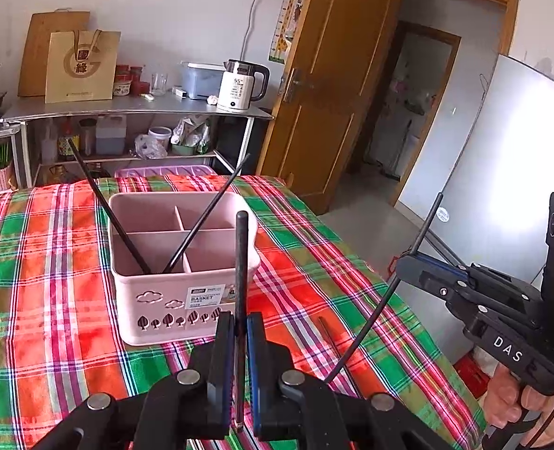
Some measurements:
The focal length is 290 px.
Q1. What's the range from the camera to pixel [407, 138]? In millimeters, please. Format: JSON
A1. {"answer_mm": 3707}

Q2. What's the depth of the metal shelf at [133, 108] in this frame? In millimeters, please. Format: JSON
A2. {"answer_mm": 970}

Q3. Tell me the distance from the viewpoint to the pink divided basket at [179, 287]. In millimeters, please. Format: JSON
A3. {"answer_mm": 255}

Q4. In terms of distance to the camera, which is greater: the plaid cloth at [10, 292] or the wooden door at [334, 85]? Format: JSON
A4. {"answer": "wooden door"}

